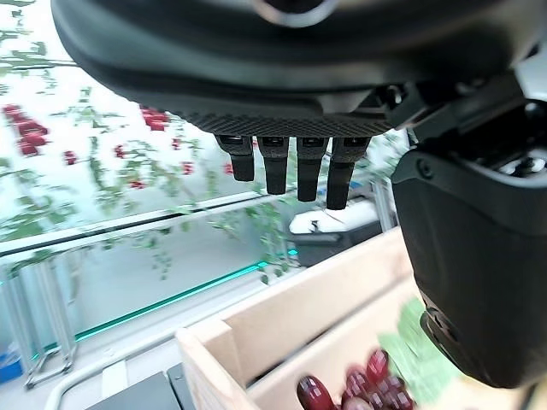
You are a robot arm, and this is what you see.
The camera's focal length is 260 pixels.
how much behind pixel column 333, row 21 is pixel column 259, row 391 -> 171 millimeters
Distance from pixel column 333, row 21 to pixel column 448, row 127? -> 35 millimeters
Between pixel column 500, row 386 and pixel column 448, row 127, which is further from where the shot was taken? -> Pixel column 500, row 386
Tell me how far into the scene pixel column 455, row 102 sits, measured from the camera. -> 53 millimeters
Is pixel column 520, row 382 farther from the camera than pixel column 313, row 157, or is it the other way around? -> Pixel column 313, row 157
